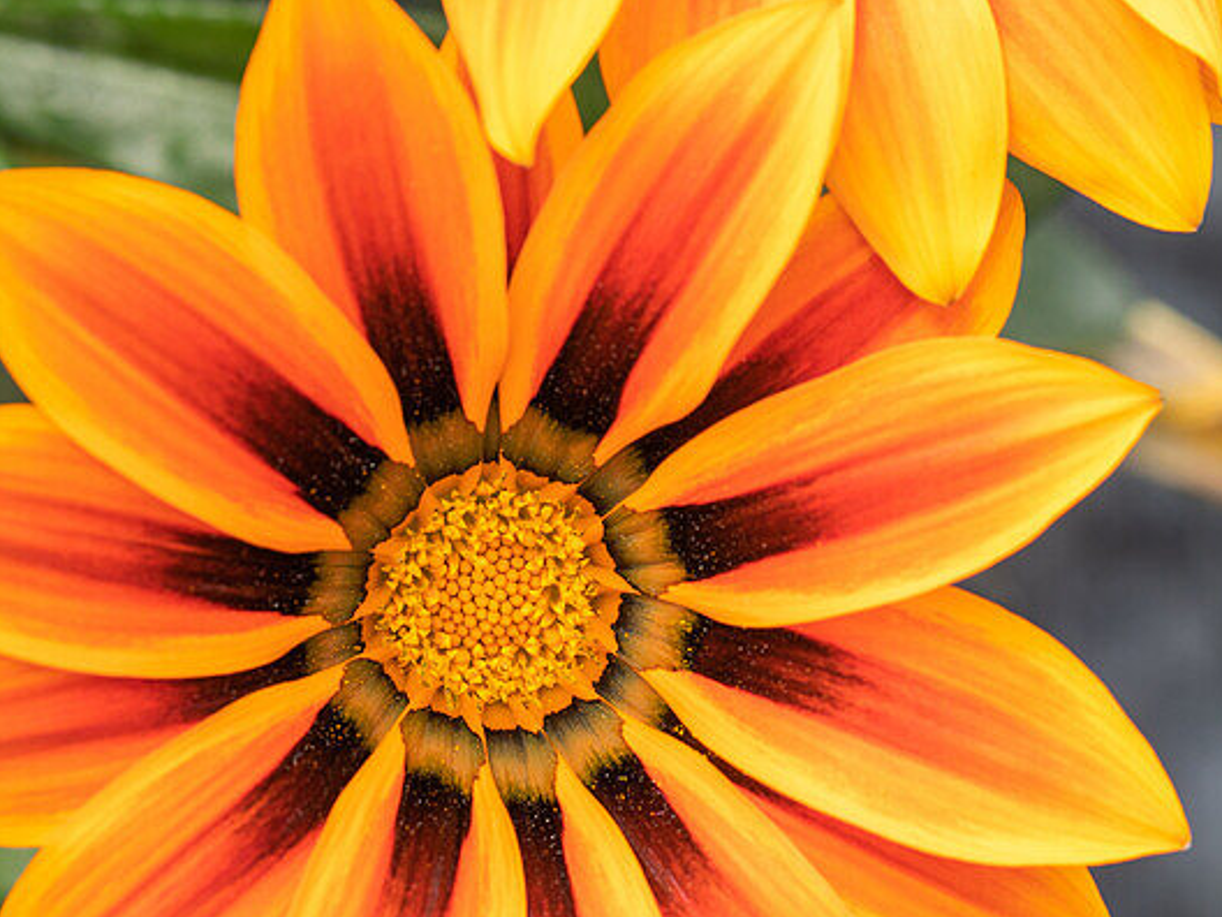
To grasp the yellow pollen disc seen at (494, 598), the gripper must open about 1.5 centimetres.
